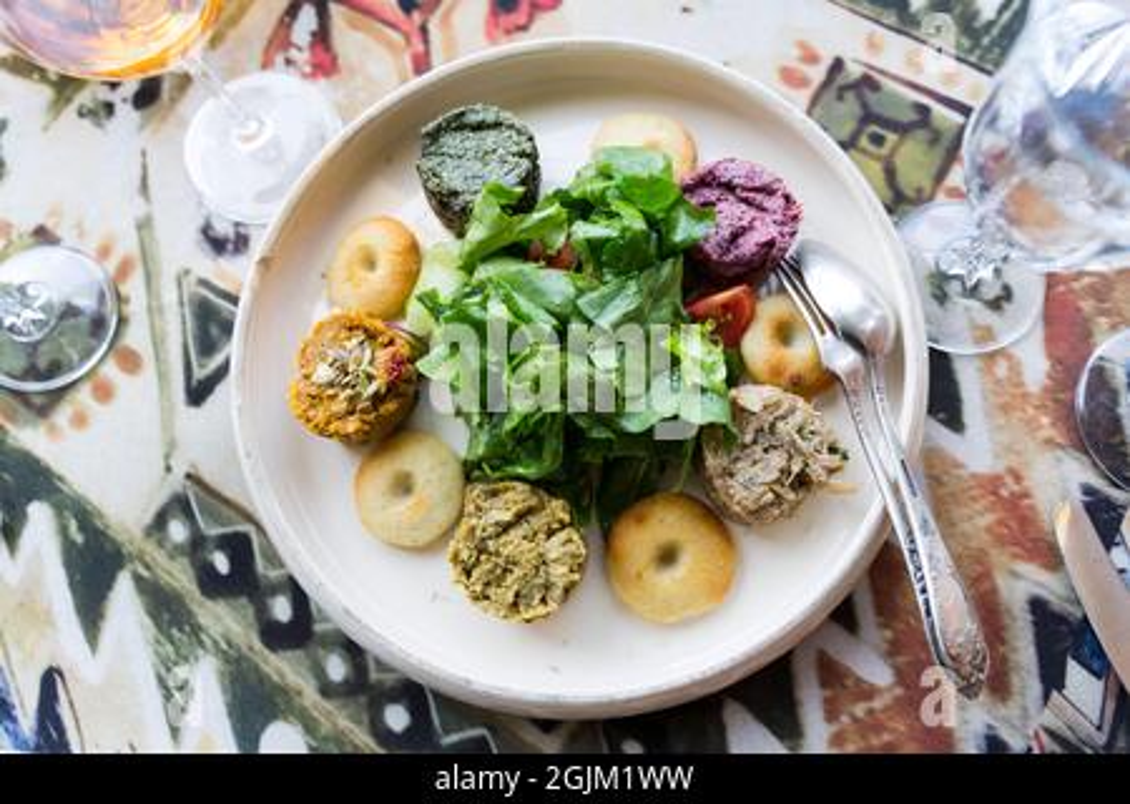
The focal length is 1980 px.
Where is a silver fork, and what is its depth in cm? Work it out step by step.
Position in the image: (917, 543)
Opposite edges: (792, 257), (978, 694)
Span in the image = sqrt((978 - 792)**2 + (694 - 257)**2) = 475 px
Real span ~ 19.5 cm
Depth = focal length * real span / span in the image = 1980 * 19.5 / 475 = 81.3 cm
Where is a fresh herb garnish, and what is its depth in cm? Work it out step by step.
Position in the image: (563, 305)
Opposite edges: (578, 511), (598, 154)
Span in the image = sqrt((598 - 578)**2 + (511 - 154)**2) = 358 px
Real span ~ 14.7 cm
Depth = focal length * real span / span in the image = 1980 * 14.7 / 358 = 81.3 cm
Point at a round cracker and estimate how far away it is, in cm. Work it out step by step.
Position in the image: (671, 559)
Opposite edges: (624, 513), (716, 604)
Span in the image = sqrt((716 - 624)**2 + (604 - 513)**2) = 129 px
Real span ~ 5.5 cm
Depth = focal length * real span / span in the image = 1980 * 5.5 / 129 = 84.4 cm
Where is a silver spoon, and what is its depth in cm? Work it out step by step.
Position in the image: (915, 503)
Opposite edges: (824, 247), (975, 694)
Span in the image = sqrt((975 - 824)**2 + (694 - 247)**2) = 472 px
Real span ~ 19.5 cm
Depth = focal length * real span / span in the image = 1980 * 19.5 / 472 = 81.8 cm
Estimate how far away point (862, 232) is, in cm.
85.8
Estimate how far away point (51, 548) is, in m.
0.92
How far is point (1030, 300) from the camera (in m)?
0.90
